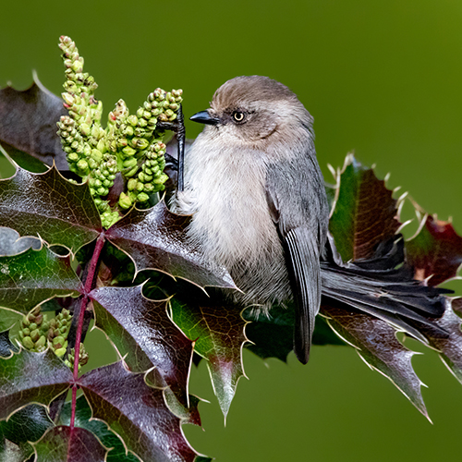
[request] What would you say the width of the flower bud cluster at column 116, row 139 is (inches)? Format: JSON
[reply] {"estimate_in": 1.1}
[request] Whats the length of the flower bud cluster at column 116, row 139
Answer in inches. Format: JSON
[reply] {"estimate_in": 1.6}
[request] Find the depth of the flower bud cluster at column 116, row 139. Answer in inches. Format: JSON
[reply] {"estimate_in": 7.5}
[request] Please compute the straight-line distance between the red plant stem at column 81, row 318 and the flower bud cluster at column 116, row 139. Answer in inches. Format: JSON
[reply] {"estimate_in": 1.6}
